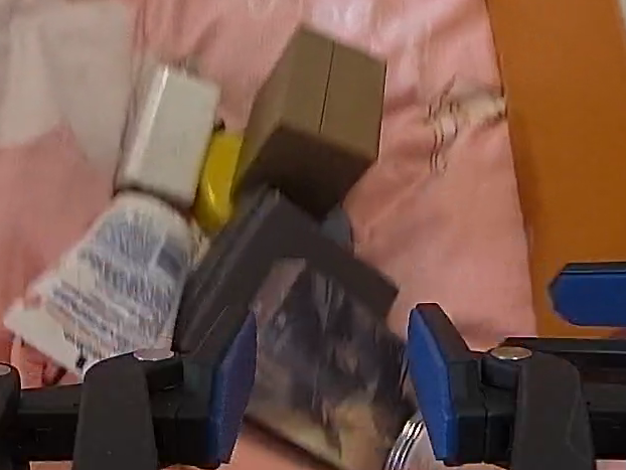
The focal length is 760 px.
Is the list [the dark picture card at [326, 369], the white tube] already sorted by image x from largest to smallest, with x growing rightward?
Yes
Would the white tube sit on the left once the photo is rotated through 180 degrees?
No
